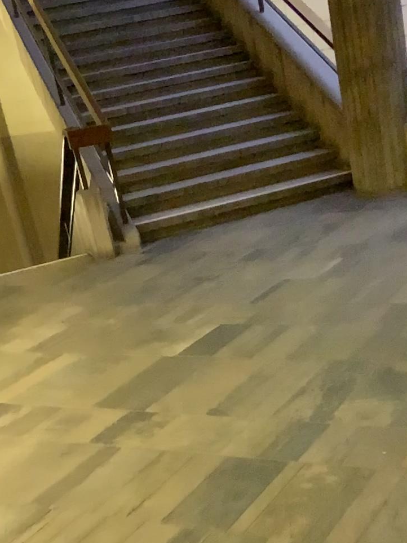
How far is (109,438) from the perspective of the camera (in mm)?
3591

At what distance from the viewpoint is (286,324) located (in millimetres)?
4540

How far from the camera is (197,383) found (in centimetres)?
399

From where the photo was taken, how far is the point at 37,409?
13.4ft

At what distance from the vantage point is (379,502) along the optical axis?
270 centimetres

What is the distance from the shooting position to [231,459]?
3195 mm

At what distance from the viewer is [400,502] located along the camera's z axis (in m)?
2.67

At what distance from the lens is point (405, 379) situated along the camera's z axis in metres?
3.57
